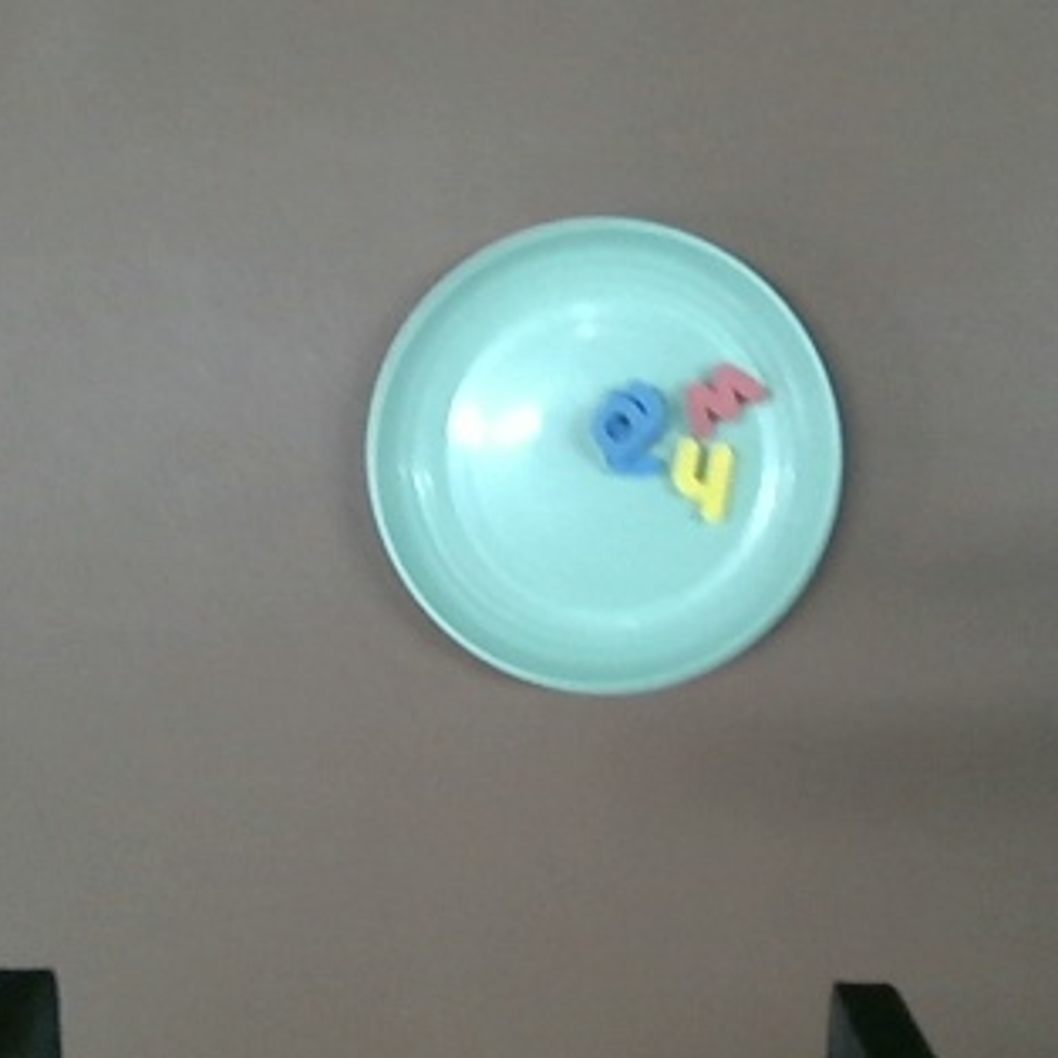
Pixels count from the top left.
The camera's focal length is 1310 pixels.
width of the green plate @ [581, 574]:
19.9 centimeters
